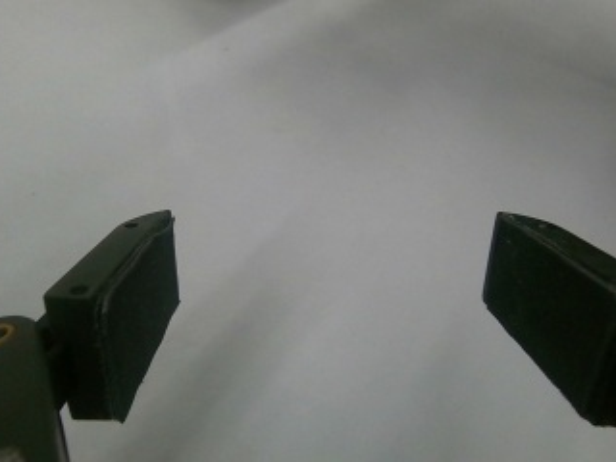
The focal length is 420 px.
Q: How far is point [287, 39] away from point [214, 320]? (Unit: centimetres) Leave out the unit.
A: 18.2
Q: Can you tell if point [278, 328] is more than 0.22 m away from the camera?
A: nope
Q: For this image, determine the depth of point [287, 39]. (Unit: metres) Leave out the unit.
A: 0.255
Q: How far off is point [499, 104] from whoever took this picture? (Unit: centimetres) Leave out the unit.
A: 28.1
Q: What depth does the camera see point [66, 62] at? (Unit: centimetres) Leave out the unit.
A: 19.8
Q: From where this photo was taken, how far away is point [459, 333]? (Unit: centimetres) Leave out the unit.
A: 18.3
